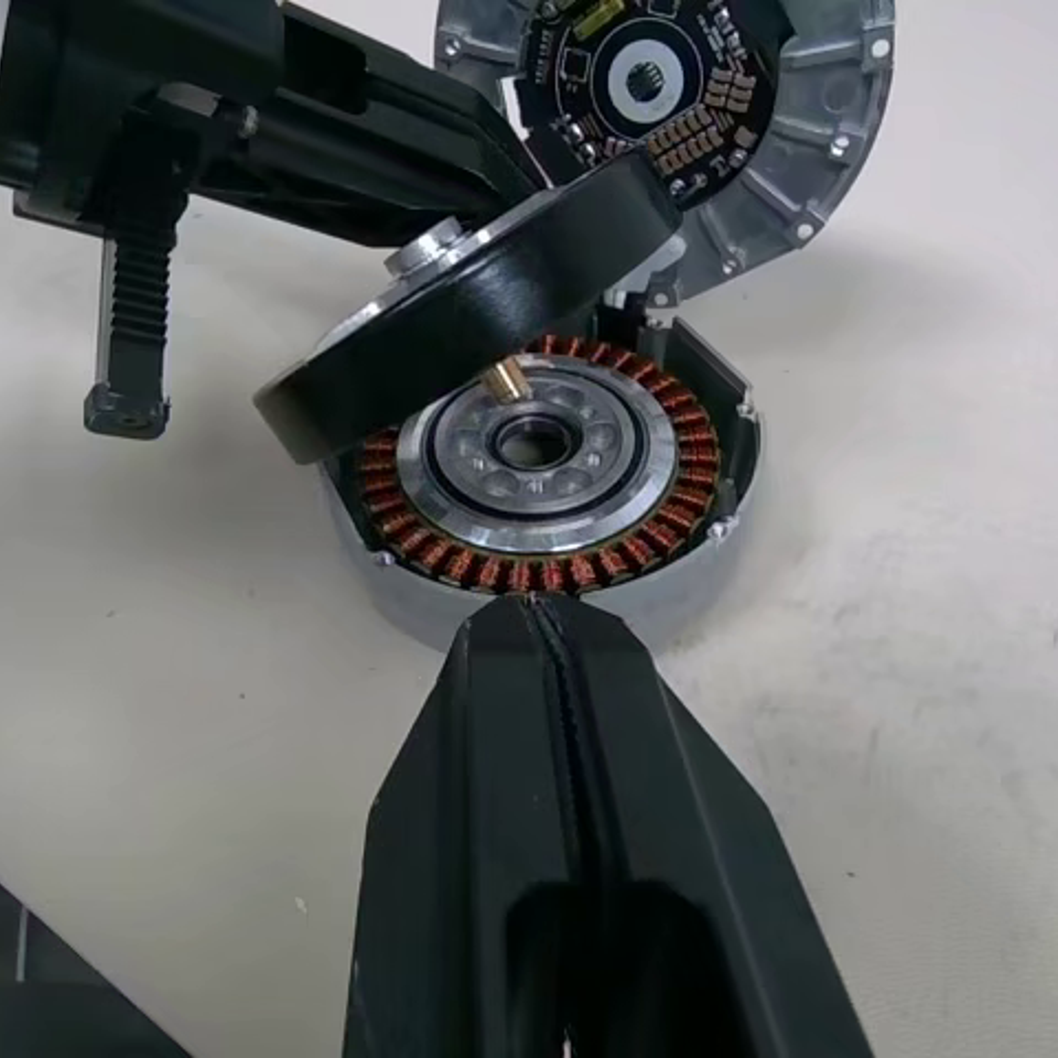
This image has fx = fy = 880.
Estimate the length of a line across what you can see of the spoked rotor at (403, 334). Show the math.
Physical size ≈ 7.8 cm
Endpoints: (265, 418), (658, 181)
Apparent size = √((658 - 265)² + (418 - 181)²) = 459 px
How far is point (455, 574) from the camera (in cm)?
17.3
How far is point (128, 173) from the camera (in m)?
0.14
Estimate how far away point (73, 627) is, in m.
0.20
